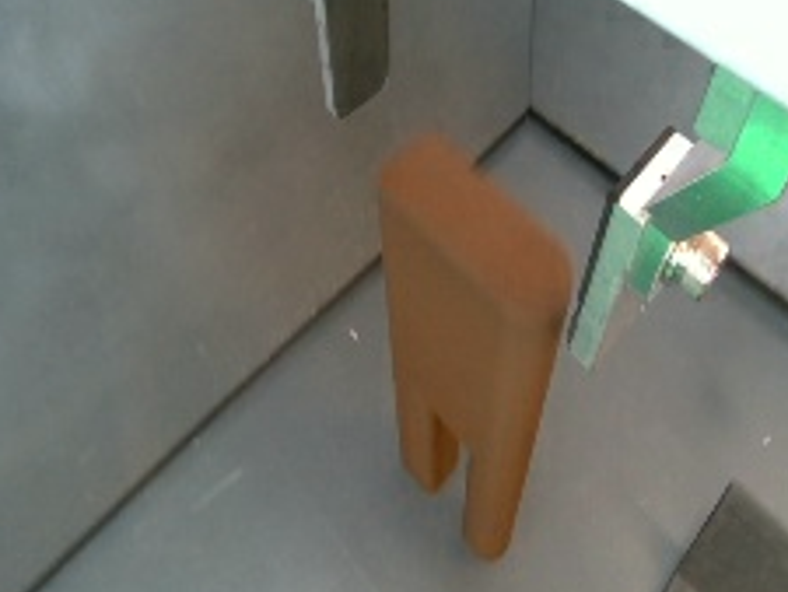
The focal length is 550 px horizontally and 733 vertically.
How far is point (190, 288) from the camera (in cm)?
28.2
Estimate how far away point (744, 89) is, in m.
0.087
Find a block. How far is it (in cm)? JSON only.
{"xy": [481, 288], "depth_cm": 14.6}
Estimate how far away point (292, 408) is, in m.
0.299
